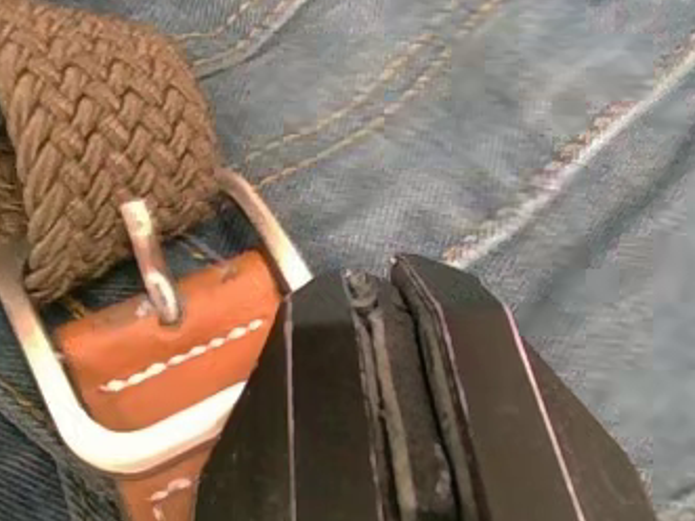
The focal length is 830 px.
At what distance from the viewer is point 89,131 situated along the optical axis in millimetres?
112

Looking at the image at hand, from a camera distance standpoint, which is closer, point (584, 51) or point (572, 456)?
point (572, 456)

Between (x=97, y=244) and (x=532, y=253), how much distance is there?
77 mm

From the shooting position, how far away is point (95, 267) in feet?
0.389

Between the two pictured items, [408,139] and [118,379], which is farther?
[408,139]

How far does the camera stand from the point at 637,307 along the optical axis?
15.0 cm

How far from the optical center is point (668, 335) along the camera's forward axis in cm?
14.9

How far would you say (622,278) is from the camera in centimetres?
15.2

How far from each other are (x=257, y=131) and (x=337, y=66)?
0.079 ft

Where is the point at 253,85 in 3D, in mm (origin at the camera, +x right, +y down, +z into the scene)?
(-19, -35, 166)

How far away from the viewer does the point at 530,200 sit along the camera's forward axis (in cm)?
15.6

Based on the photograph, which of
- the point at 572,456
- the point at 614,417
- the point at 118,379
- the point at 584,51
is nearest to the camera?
the point at 572,456

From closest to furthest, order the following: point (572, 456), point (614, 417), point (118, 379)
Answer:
point (572, 456) < point (118, 379) < point (614, 417)

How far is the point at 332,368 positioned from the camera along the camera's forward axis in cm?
7.0

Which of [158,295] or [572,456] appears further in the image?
[158,295]

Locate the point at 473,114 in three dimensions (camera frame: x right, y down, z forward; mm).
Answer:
(25, -29, 165)

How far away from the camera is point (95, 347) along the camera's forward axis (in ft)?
0.351

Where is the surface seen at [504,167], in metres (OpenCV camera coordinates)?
(0.030, -0.018, 0.159)

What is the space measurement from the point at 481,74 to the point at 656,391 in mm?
70

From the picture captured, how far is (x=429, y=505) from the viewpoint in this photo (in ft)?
0.200

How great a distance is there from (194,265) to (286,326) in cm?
5.7

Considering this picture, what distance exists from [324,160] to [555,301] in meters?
0.049
